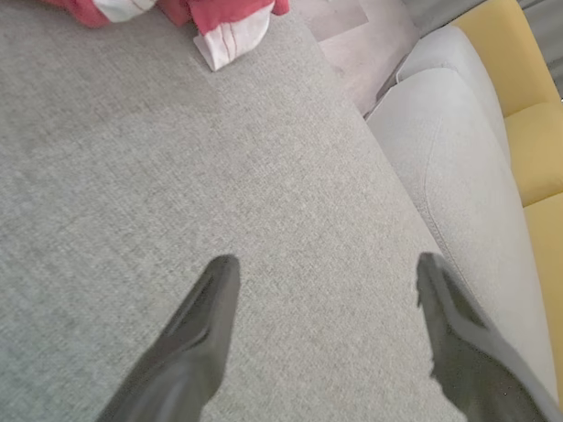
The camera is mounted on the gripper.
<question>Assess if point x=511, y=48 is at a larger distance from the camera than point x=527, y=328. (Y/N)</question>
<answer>Y</answer>
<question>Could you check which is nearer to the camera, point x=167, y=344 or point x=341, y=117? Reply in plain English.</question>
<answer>Checking point x=167, y=344 against point x=341, y=117, the one with less depth is point x=167, y=344.</answer>
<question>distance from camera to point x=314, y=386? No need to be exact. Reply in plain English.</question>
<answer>As far as I can tell, point x=314, y=386 is 7 in from the camera.</answer>
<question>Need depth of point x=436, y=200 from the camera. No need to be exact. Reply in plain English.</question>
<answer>Measured from the camera, point x=436, y=200 is 25 in away.</answer>
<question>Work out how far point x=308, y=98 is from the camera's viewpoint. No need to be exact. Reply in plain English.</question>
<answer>The depth at point x=308, y=98 is 12 in.</answer>
